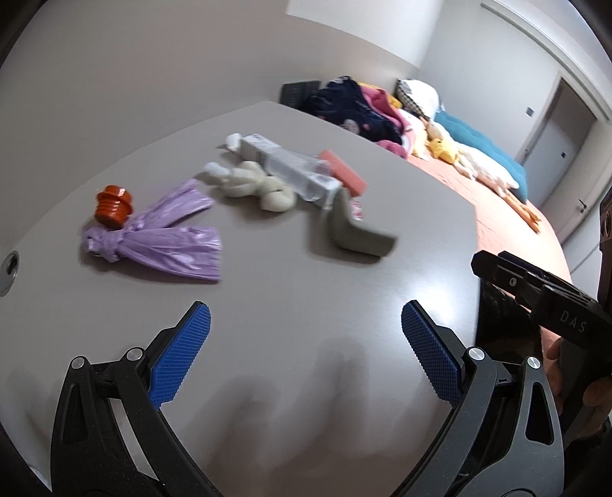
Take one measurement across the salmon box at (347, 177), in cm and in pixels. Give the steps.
True size ≈ 6.6 cm
Edge pixels: (322, 150), (362, 193)
Apparent size = √((362 - 322)² + (193 - 150)²) = 59 px
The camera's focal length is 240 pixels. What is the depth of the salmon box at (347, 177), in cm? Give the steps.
Distance = focal length · true size / apparent size = 240 · 6.6 / 59 = 26.8 cm
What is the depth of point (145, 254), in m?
0.157
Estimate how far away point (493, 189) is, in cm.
117.5
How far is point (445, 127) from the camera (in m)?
1.396
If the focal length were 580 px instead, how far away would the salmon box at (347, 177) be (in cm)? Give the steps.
Distance = focal length · true size / apparent size = 580 · 6.6 / 59 = 64.9 cm
